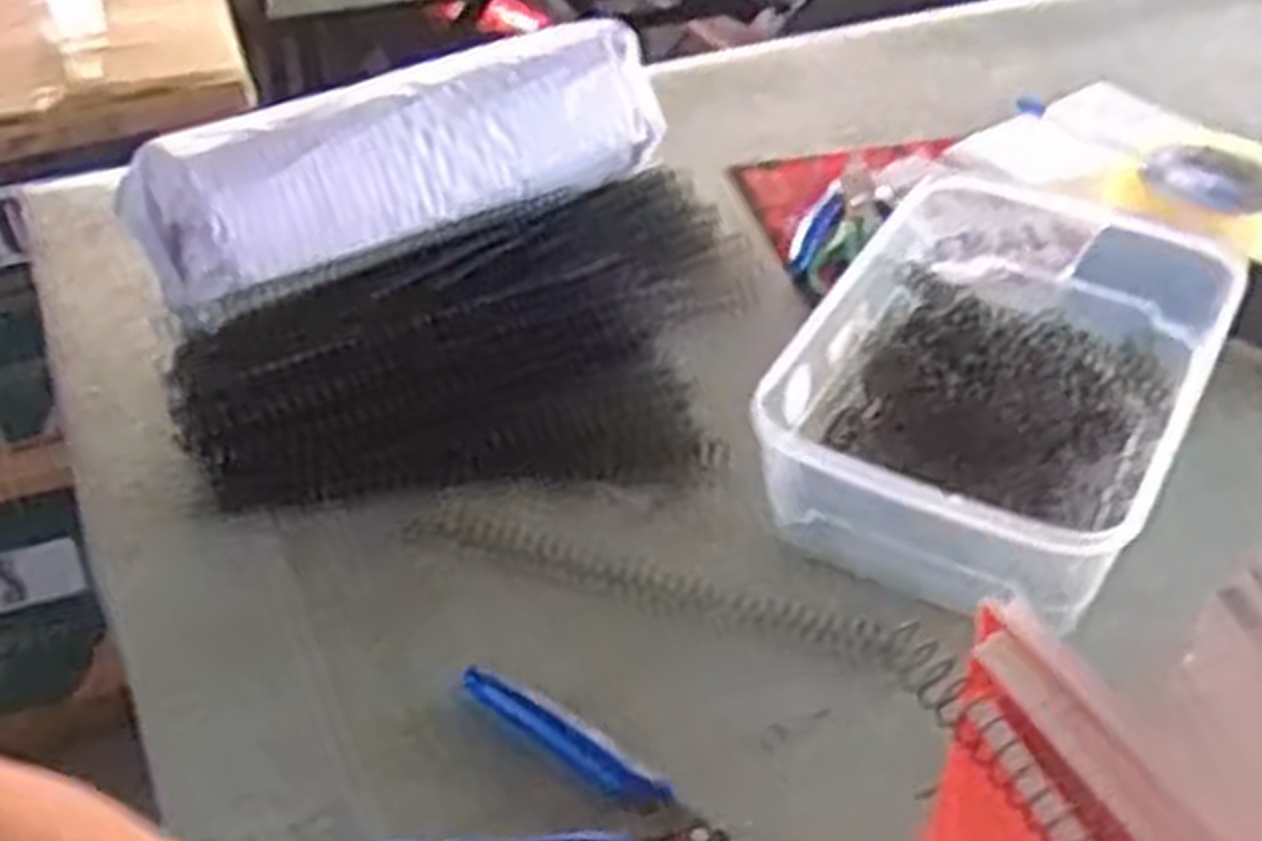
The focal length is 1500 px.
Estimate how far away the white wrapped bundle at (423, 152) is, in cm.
75.4
